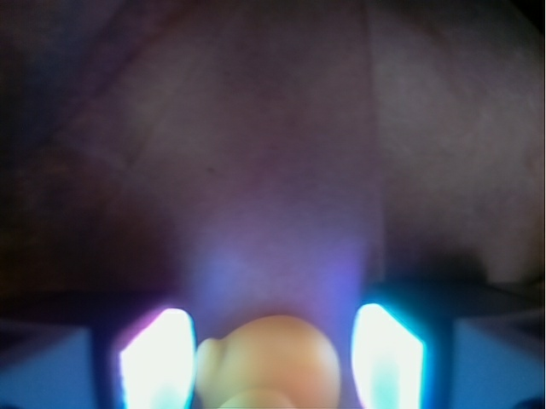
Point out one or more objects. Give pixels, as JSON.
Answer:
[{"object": "yellow duck", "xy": [269, 358]}]

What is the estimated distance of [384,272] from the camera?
0.065 metres

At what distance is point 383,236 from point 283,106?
3.6cm

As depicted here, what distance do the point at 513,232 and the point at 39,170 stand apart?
10.9cm

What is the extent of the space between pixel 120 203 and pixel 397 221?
6.2 centimetres

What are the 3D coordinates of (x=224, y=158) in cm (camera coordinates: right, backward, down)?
(-0.7, -6.0, -1.1)

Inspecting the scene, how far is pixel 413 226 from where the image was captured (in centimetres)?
6.2

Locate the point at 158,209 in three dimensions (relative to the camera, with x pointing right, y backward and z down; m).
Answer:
(-0.023, -0.063, 0.000)

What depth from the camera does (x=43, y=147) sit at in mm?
60

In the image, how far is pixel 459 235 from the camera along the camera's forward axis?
0.061 m

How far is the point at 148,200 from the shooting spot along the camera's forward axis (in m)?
0.062

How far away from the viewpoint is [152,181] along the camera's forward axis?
62 mm

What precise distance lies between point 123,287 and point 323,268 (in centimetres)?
4.8

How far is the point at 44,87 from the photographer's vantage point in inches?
2.26

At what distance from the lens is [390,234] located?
63mm
